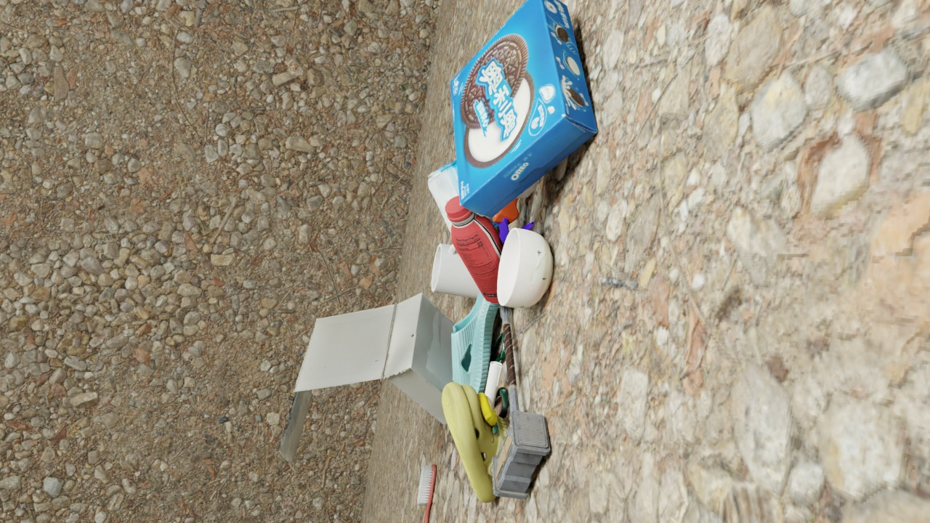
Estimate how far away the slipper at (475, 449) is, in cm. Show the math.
Opposite edges: (448, 382), (494, 500)
Actual size parallel to the image plane ≈ 17.3 cm
Size in the image = √((494 − 448)² + (500 − 382)²) = 127 px
Focal length ≈ 670 px
Distance from the camera = focal length × actual size / size in the image = 670 × 17.3 / 127 = 91.3 cm
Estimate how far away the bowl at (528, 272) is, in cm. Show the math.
Opposite edges: (524, 228), (524, 307)
Actual size parallel to the image plane ≈ 10.3 cm
Size in the image = 307 − 228 = 79 px
Distance from the camera = focal length × actual size / size in the image = 670 × 10.3 / 79 = 87.4 cm
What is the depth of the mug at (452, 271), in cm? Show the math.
Opposite edges: (452, 244), (452, 294)
Actual size parallel to the image plane ≈ 9.3 cm
Size in the image = 294 − 244 = 50 px
Distance from the camera = focal length × actual size / size in the image = 670 × 9.3 / 50 = 124.6 cm
